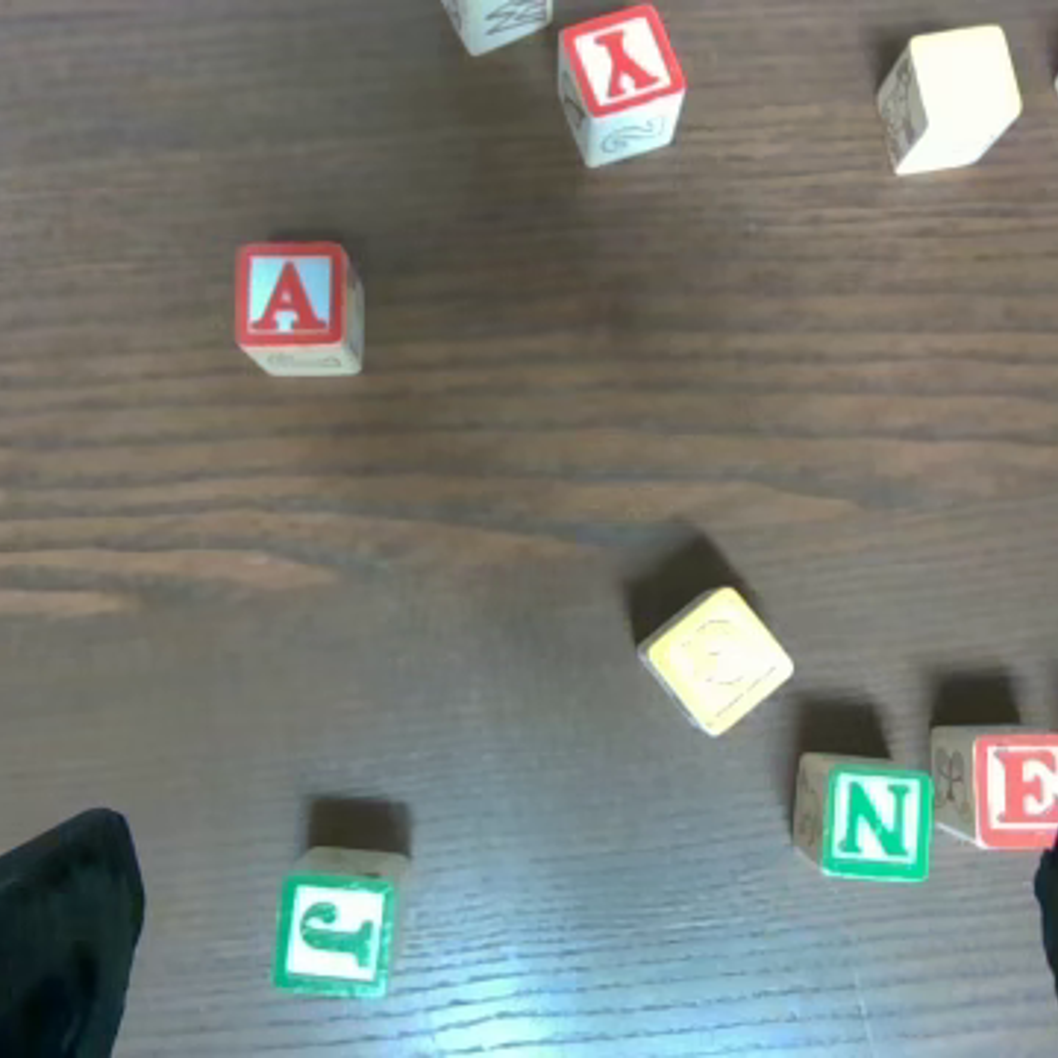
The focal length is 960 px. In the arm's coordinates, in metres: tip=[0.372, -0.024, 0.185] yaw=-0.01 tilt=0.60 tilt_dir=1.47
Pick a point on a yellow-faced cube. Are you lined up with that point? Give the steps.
Yellow-faced cube: pixel (715, 659)
Going straight down, the gripper lands at: (539, 736)
Gap right in the image ≈ 0.047 m
Gap up in the image ≈ 0.022 m
Image right, in the arm's axes = (cos(yaw), sin(yaw)) = (cos(-0.01), sin(-0.01)) = (1.000, -0.010)
Image up, in the arm's axes = (-sin(yaw), cos(yaw)) = (0.010, 1.000)
Move = gap right × image right + gap up × image up = 0.047 × (1.000, -0.010) + 0.022 × (0.010, 1.000) = (0.047, 0.022) m
Goal = tip + move = (0.372, -0.024) + (0.047, 0.022) = (0.419, -0.002) m
Distance to move = √(0.047² + 0.022²) = 0.052 m
Lined up (within 0.02 m)? 0.052 ≥ 0.02, so no
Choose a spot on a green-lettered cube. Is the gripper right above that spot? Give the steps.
Green-lettered cube: pixel (336, 930)
Going straight down, the gripper lands at: (539, 736)
Gap right in the image ≈ -0.053 m
Gap up in the image ≈ -0.049 m
Image right, in the arm's axes = (cos(yaw), sin(yaw)) = (cos(-0.01), sin(-0.01)) = (1.000, -0.010)
Image up, in the arm's axes = (-sin(yaw), cos(yaw)) = (0.010, 1.000)
Move = gap right × image right + gap up × image up = -0.053 × (1.000, -0.010) + (-0.049) × (0.010, 1.000) = (-0.053, -0.048) m
Goal = tip + move = (0.372, -0.024) + (-0.053, -0.048) = (0.319, -0.072) m
Distance to move = √((-0.053)² + (-0.048)²) = 0.072 m
Lined up (within 0.02 m)? 0.072 ≥ 0.02, so no
